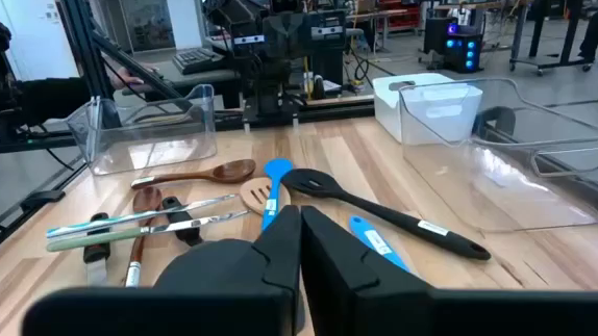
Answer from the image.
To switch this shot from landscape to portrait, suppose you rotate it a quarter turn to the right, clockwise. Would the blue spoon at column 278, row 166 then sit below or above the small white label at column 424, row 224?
Above.
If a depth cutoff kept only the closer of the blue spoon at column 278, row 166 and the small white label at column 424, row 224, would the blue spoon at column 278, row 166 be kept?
No.
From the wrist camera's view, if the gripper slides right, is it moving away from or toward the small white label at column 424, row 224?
Toward.
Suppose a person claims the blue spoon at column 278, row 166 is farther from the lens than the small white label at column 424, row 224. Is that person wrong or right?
Right.
